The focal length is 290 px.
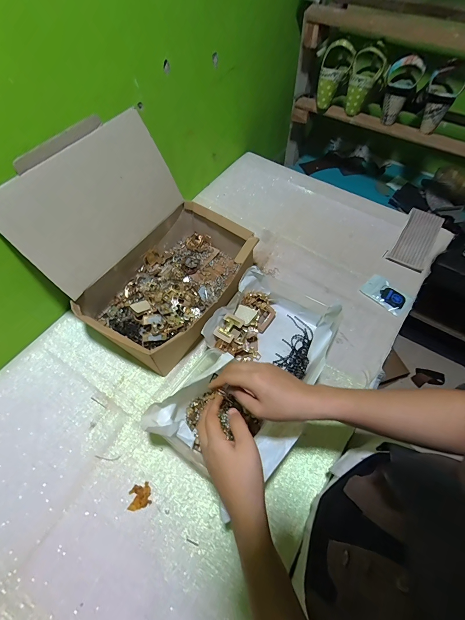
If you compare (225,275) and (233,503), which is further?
(225,275)

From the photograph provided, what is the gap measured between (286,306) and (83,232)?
411 millimetres

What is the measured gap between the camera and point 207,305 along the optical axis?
0.588 metres

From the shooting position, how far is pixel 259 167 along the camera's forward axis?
0.847 metres

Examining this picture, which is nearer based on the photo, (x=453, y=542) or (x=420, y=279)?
(x=453, y=542)

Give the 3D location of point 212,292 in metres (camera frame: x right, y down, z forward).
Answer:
(-0.040, -0.036, 0.592)

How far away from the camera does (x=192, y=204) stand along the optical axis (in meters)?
0.645

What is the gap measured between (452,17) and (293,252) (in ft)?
1.997

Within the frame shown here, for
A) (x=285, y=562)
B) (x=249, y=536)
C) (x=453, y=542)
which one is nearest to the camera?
(x=453, y=542)

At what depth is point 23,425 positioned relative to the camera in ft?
1.675

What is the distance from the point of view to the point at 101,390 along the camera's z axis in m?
0.543

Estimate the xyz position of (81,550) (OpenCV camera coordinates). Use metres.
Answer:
(-0.219, 0.350, 0.425)

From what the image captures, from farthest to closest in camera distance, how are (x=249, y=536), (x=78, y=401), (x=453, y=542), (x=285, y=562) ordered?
(x=78, y=401)
(x=285, y=562)
(x=249, y=536)
(x=453, y=542)

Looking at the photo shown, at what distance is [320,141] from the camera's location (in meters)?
1.139

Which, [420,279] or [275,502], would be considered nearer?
[275,502]

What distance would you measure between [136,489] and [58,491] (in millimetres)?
123

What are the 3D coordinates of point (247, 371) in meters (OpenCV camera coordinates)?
(0.018, 0.077, 0.363)

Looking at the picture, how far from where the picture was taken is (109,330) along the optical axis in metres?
0.490

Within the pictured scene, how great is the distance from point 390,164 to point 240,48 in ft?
2.159

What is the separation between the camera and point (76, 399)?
1.756 feet

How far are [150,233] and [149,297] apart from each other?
0.452 feet

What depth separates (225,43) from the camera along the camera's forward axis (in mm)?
674

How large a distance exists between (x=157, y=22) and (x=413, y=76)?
64.7 centimetres
